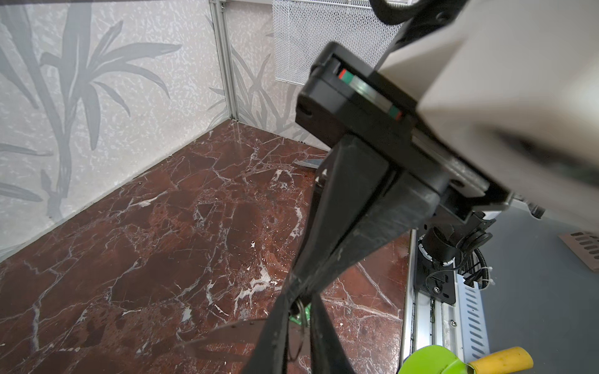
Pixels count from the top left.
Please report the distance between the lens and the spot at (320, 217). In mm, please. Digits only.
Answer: 91
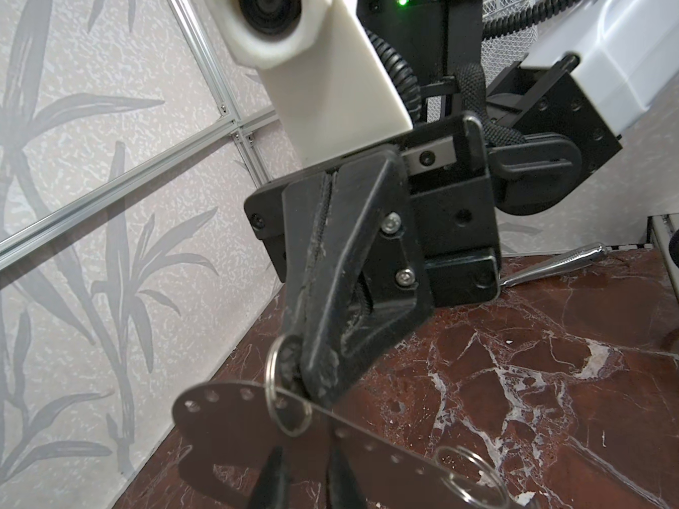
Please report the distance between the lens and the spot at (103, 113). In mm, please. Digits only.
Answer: 583
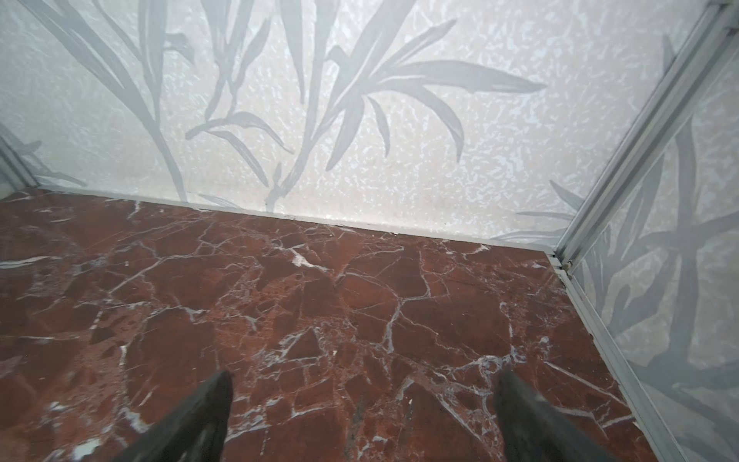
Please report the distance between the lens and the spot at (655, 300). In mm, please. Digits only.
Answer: 350
